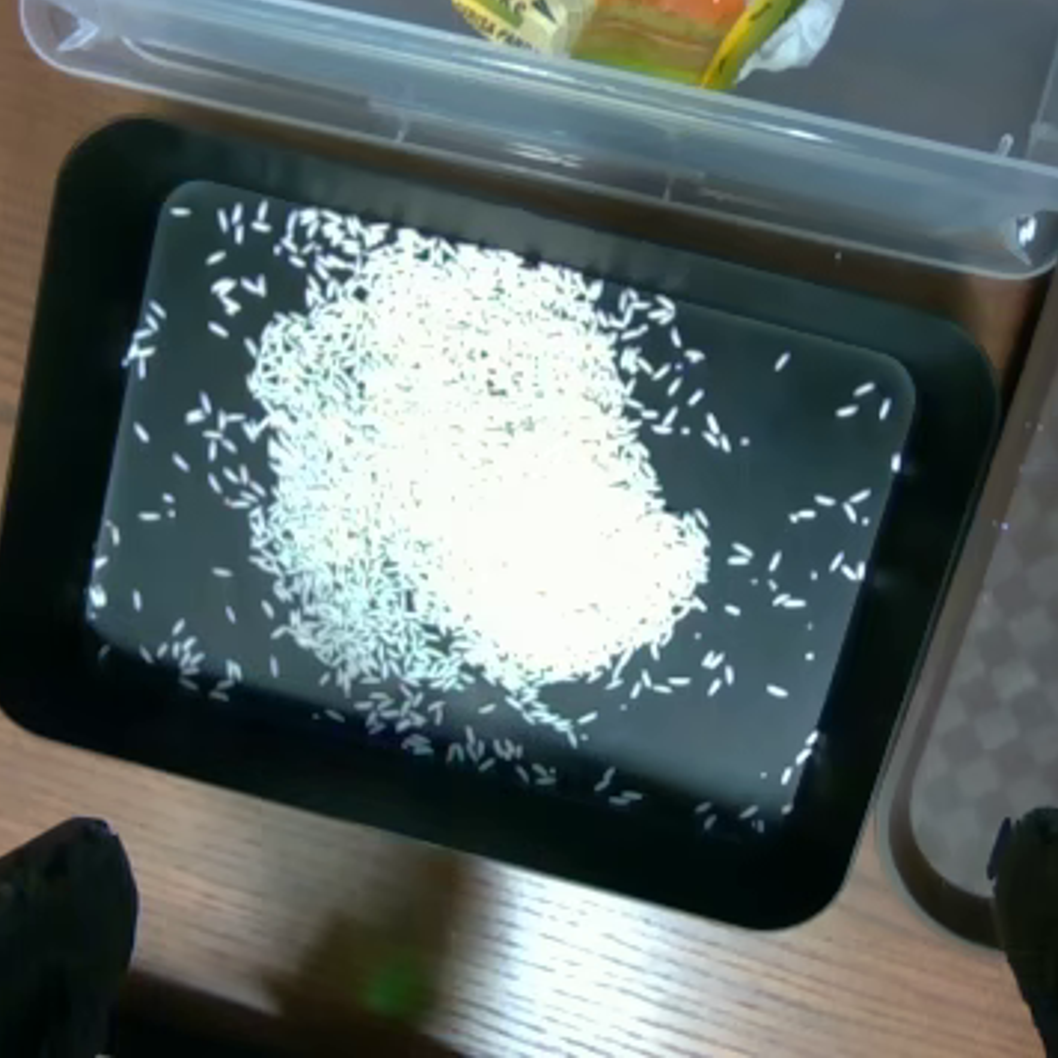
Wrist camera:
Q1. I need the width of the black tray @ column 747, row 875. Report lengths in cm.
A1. 19.8 centimetres

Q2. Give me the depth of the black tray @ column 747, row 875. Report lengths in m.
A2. 0.313 metres

